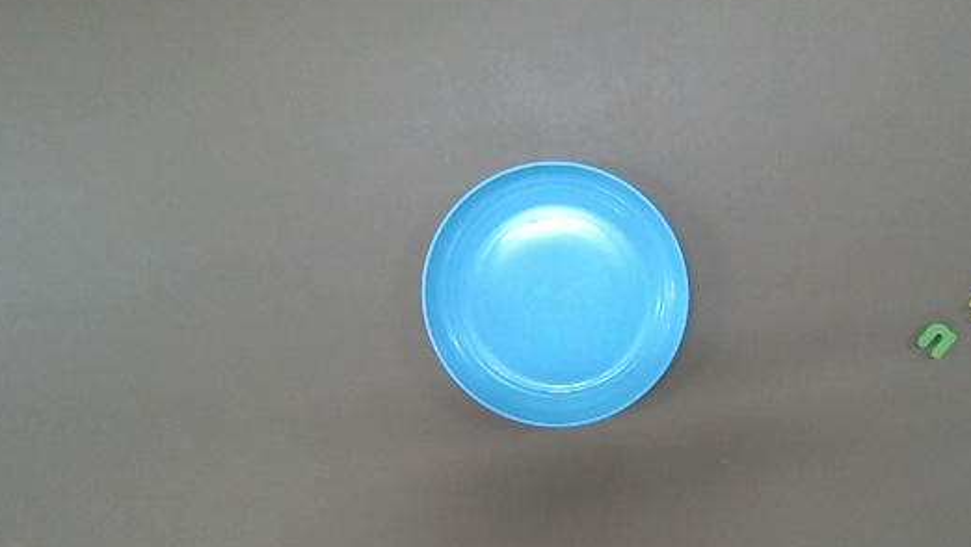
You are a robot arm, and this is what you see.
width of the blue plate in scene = 195 millimeters
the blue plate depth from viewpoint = 549 millimeters
